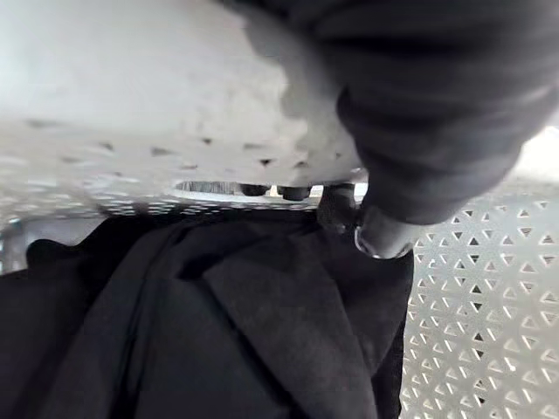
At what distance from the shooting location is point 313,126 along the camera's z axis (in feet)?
0.235

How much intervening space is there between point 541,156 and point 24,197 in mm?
222

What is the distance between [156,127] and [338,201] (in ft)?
0.276

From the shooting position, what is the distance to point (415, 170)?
61mm

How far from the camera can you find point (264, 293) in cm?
12.1

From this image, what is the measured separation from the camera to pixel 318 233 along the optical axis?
17.0 centimetres

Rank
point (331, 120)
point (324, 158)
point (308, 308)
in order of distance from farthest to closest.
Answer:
point (308, 308), point (324, 158), point (331, 120)

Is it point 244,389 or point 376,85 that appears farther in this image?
point 244,389

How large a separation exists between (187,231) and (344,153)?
0.100 meters

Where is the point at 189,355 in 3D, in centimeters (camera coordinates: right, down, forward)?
(-3.9, 5.5, 10.4)

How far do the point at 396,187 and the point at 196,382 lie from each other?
3.85 inches

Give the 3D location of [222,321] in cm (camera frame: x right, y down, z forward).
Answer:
(-2.7, 4.5, 11.1)

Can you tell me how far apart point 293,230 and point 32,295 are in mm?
134

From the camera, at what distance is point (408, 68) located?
4.2 centimetres

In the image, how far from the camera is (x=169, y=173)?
9.1 cm

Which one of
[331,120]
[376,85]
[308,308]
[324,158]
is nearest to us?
[376,85]

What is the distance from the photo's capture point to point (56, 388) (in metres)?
0.098

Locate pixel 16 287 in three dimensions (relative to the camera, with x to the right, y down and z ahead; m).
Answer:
(-0.126, 0.033, 0.120)

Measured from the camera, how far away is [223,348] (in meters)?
0.105

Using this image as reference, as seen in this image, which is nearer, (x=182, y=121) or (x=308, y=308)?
(x=182, y=121)

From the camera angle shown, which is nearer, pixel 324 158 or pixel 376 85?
pixel 376 85

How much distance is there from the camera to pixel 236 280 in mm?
122

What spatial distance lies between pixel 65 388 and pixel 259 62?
132 mm
